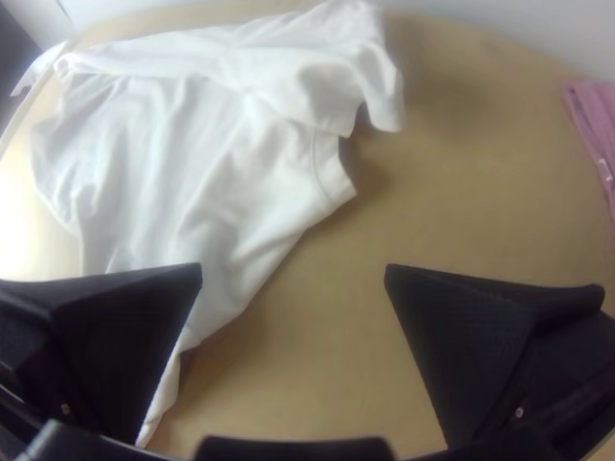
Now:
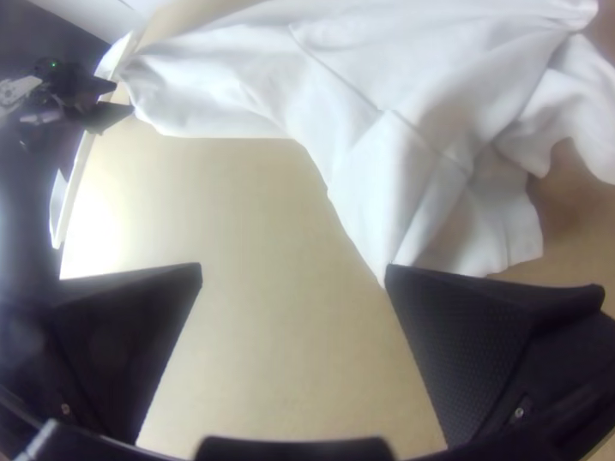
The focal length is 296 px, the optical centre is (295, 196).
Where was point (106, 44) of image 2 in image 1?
[40, 49]
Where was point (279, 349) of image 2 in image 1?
[128, 265]
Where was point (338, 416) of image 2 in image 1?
hidden
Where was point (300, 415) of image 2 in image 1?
hidden
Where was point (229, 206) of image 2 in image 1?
[111, 170]
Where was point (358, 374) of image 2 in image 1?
hidden
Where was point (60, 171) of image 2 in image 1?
out of view
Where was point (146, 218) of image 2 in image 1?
[51, 185]
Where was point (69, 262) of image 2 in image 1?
out of view
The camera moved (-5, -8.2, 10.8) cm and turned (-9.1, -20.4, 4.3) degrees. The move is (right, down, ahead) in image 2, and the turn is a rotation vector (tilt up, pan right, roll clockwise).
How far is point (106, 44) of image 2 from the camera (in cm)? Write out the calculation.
Match in image 1: (40, 49)
Lens distortion: too large to triangulate
Depth ~ 115.3 cm
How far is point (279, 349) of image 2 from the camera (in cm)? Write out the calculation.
Match in image 1: (128, 265)
Lens distortion: too large to triangulate
Depth ~ 20.0 cm
